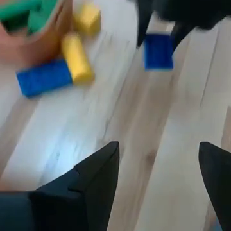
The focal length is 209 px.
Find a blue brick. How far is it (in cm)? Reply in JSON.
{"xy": [43, 77], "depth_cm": 26.9}
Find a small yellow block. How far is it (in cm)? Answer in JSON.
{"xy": [87, 19], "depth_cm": 29.0}
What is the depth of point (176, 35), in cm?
24.3
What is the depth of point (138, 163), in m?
0.279
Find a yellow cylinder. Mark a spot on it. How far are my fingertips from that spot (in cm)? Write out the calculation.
Where the fingertips would meet: at (159, 153), depth: about 11.0 cm
Yellow cylinder: at (76, 59), depth: about 27.7 cm
Ahead = object depth - fingertip depth = 27.7 - 11.0 = 16.7 cm
Right of the fingertips: about -9.6 cm
Down from the fingertips: about -9.7 cm
Total distance = sqrt(ahead^2 + right^2 + down^2) = sqrt(16.7^2 + (-9.6)^2 + (-9.7)^2) = 21.6 cm
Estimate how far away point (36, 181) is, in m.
0.253
